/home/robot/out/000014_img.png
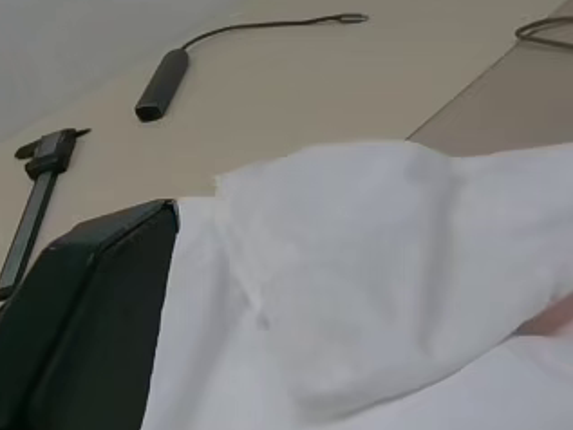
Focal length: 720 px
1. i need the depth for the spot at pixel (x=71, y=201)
approximately 55.5 centimeters
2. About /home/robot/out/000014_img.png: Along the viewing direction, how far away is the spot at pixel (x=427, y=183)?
approximately 41.6 centimeters
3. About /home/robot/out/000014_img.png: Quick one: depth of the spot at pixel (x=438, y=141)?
approximately 46.8 centimeters
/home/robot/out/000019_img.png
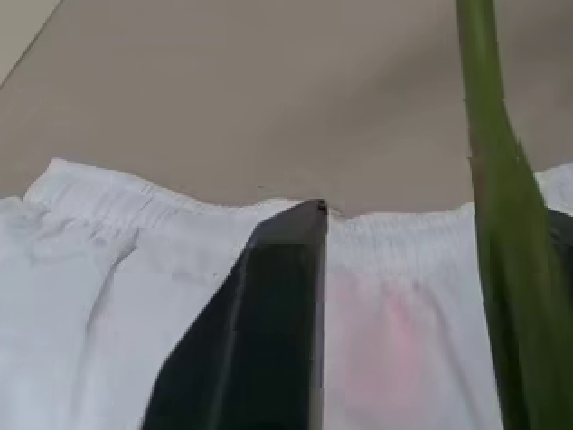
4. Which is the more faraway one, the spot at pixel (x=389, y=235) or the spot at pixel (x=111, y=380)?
the spot at pixel (x=389, y=235)
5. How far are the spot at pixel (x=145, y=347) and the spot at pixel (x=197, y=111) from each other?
approximately 14.5 centimeters
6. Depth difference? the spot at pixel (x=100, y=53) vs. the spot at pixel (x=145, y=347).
approximately 14.5 centimeters
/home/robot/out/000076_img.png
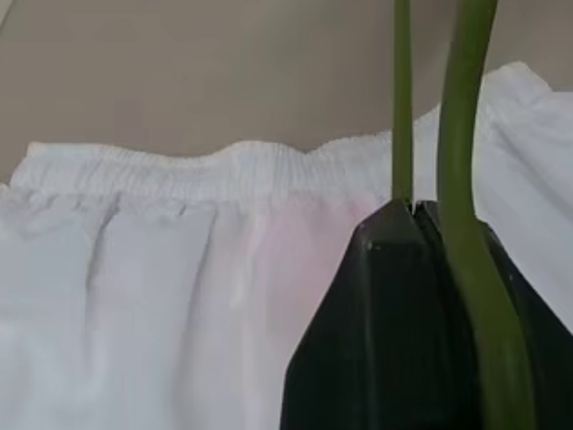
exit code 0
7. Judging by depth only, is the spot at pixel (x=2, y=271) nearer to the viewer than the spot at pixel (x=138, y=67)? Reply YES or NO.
YES
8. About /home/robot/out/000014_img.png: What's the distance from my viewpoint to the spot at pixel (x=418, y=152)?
approximately 43.9 centimeters
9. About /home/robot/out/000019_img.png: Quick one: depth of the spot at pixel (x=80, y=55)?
approximately 39.9 centimeters
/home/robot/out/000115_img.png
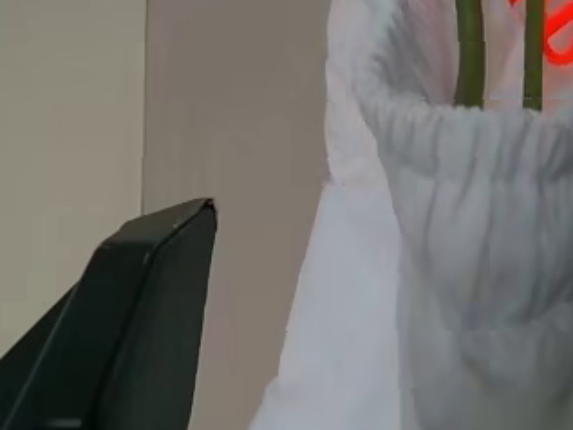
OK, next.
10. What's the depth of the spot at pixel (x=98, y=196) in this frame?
approximately 37.7 centimeters
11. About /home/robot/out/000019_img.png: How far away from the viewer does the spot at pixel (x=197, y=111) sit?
approximately 36.0 centimeters
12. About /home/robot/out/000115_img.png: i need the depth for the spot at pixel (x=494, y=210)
approximately 7.8 centimeters
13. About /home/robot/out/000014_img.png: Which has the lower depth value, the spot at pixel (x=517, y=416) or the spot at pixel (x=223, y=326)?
the spot at pixel (x=517, y=416)
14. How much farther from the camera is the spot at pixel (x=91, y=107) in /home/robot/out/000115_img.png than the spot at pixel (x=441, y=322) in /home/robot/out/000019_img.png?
16.0 centimeters
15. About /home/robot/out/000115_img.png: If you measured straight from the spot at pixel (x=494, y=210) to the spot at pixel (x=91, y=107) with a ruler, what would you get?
approximately 36.9 centimeters
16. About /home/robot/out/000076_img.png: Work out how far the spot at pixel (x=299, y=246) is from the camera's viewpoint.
approximately 28.0 centimeters
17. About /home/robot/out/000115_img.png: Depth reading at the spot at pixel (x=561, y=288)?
approximately 8.9 centimeters
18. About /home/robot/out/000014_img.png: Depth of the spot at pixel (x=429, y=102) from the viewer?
approximately 51.4 centimeters
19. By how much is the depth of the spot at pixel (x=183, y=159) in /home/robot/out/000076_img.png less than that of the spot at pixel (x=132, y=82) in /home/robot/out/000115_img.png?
9.0 centimeters
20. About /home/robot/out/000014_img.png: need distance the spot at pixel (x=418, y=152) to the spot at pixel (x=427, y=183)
approximately 3.1 centimeters
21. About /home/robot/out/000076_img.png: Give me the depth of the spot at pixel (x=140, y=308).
approximately 27.4 centimeters
